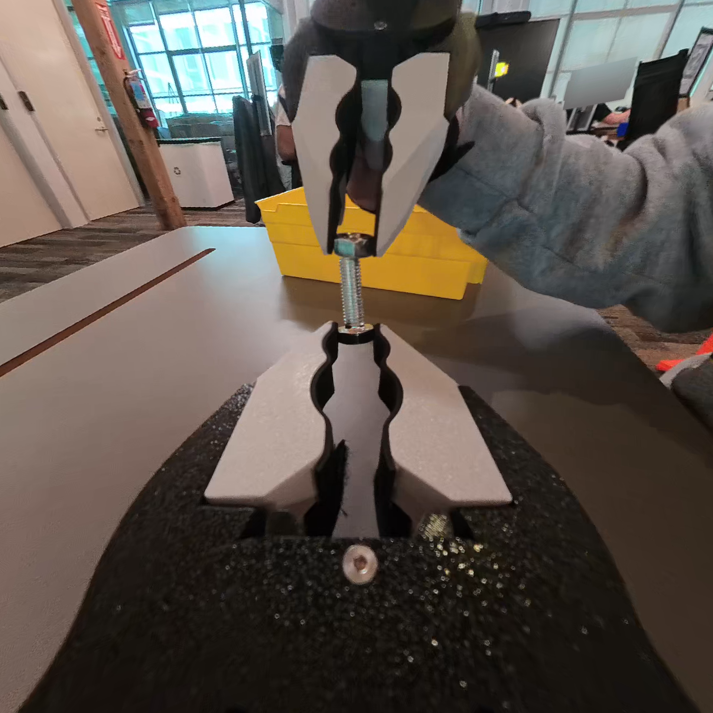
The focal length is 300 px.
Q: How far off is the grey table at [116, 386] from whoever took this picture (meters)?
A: Approximately 0.265 m.
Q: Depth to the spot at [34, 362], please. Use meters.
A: The depth is 0.295 m.
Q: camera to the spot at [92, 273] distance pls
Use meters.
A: About 0.487 m.
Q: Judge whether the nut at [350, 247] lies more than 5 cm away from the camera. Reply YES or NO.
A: YES
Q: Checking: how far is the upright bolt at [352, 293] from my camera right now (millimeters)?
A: About 131 mm.
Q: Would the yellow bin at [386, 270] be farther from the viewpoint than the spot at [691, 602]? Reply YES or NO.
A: YES
